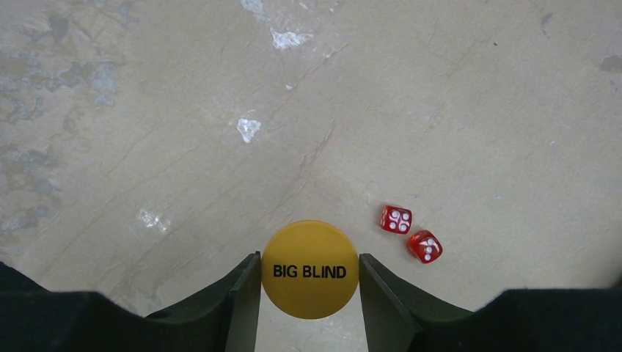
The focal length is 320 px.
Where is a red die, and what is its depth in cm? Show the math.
Location: (424, 245)
Endpoints: (415, 234), (434, 260)
Size in the image = √((434 - 415)² + (260 - 234)²) = 32 px
Real size ≈ 2.1 cm
Depth = focal length × real size / size in the image = 320 × 2.1 / 32 = 21.0 cm
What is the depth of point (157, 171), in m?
0.23
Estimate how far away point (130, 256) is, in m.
0.23
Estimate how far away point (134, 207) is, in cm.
23.1
